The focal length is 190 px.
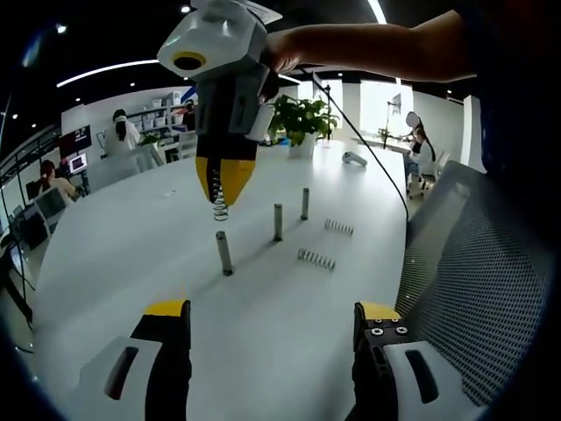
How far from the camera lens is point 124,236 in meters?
0.28

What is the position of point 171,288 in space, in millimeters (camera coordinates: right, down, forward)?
(-132, 87, 191)

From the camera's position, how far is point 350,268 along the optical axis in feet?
0.73

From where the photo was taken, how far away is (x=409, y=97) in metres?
3.10

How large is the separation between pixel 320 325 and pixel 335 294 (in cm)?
4.5

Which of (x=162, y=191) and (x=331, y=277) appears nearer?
(x=331, y=277)

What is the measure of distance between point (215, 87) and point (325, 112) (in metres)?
0.80

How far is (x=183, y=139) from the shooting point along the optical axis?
104.98 inches

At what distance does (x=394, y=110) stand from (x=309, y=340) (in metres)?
3.08

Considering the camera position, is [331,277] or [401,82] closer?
[331,277]

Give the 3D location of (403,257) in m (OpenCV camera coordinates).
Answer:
(0.194, 0.060, 0.234)

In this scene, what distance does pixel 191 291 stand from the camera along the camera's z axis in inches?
7.48

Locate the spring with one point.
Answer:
(220,208)

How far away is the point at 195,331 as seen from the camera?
0.474 ft

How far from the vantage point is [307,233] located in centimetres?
30.0

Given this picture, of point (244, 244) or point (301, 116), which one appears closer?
point (244, 244)

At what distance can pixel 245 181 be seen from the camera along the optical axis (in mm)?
162

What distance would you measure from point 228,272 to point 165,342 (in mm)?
162
